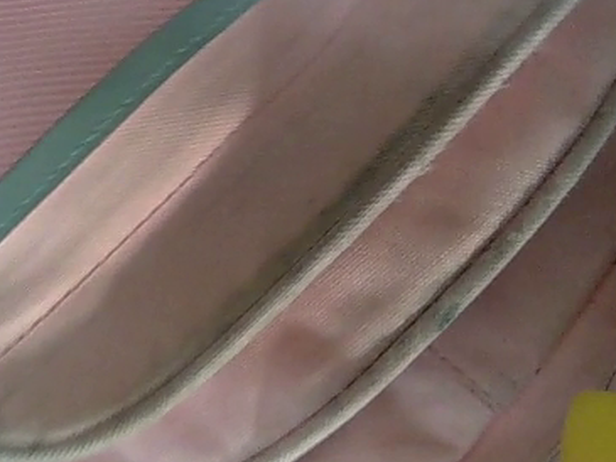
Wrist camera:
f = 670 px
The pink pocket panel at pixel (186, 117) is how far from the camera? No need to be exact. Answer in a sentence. The depth of the pink pocket panel at pixel (186, 117) is 16 cm.
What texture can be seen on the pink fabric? It has a fine woven texture with thin diagonal ribs.
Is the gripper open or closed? It can't be told from this photo, because too little of any gripper is in view.
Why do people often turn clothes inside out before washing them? It helps protect the outer side from fading and wear.
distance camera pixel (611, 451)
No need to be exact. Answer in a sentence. The depth of pixel (611, 451) is 9 cm.
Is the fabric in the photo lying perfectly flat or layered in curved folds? Layered in curved folds
